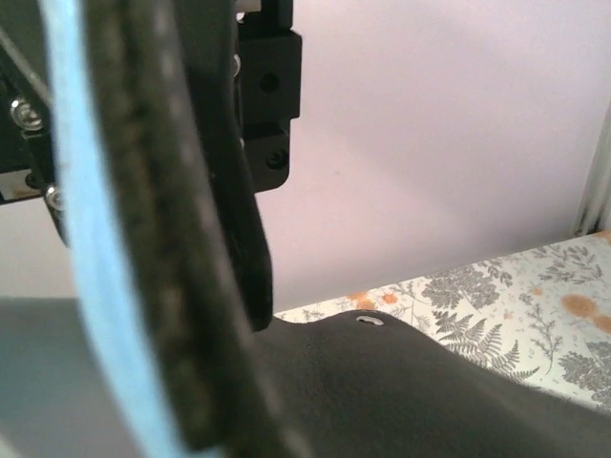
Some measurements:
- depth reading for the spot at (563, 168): 24.8 inches
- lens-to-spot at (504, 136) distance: 22.8 inches
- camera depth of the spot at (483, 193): 24.6 inches
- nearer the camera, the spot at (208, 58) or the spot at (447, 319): The spot at (208, 58)
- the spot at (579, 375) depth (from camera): 19.0 inches
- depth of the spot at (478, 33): 19.4 inches
